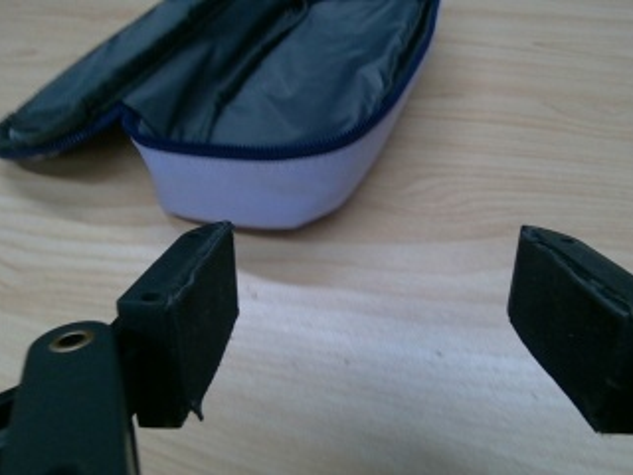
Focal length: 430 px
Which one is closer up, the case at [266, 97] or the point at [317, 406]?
point at [317, 406]

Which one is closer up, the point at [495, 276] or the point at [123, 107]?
point at [495, 276]

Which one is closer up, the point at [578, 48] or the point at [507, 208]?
point at [507, 208]

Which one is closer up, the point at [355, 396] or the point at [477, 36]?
point at [355, 396]

